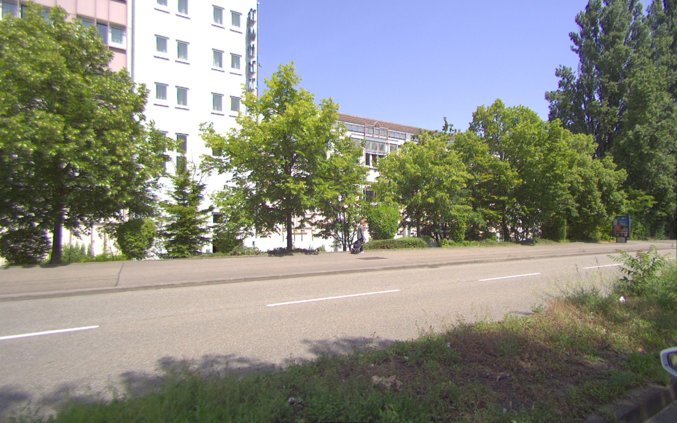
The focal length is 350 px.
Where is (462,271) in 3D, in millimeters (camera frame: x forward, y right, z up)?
(11123, 3885, -1784)

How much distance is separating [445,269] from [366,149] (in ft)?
65.3

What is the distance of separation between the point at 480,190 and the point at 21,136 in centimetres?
2475

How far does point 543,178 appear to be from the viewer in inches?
969

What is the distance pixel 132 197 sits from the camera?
13580 mm

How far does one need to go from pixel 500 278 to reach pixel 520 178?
21.3 m

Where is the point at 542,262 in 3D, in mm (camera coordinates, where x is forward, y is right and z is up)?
(13713, 7951, -1847)

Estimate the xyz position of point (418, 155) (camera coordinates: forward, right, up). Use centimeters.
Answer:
(2067, 461, 335)

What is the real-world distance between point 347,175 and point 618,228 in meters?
28.9

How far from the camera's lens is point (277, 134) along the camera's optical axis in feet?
48.1

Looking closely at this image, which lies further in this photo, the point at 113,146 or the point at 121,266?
the point at 113,146

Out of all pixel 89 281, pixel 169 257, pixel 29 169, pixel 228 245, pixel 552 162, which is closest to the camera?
pixel 89 281

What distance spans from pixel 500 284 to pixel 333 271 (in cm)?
510

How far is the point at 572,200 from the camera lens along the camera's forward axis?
30294 mm

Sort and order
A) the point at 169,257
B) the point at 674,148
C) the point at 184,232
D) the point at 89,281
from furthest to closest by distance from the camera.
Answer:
1. the point at 674,148
2. the point at 184,232
3. the point at 169,257
4. the point at 89,281

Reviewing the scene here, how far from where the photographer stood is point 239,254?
1495 cm

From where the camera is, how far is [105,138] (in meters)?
14.2

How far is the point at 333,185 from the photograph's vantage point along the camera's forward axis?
17.1 metres

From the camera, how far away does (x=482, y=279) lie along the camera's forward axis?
31.5 ft

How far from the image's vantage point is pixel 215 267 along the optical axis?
446 inches

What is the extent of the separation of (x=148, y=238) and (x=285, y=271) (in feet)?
21.9

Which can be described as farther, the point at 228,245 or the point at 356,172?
the point at 356,172

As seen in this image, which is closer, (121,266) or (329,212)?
(121,266)
